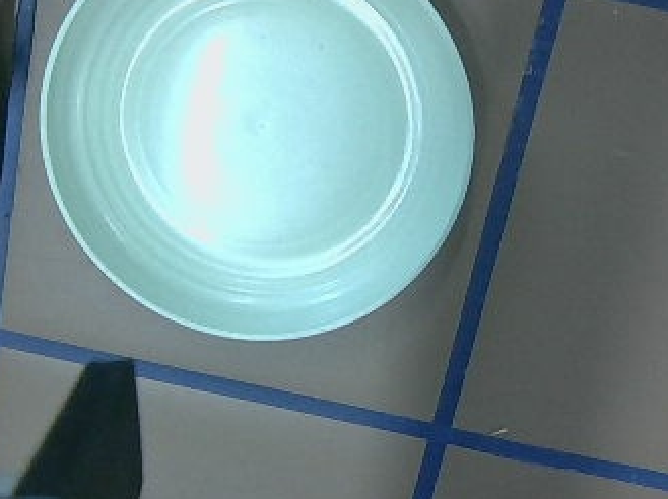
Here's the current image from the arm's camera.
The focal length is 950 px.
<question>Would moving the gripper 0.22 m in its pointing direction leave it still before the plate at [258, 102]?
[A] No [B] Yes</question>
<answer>B</answer>
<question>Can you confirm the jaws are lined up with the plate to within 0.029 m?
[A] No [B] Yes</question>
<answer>A</answer>
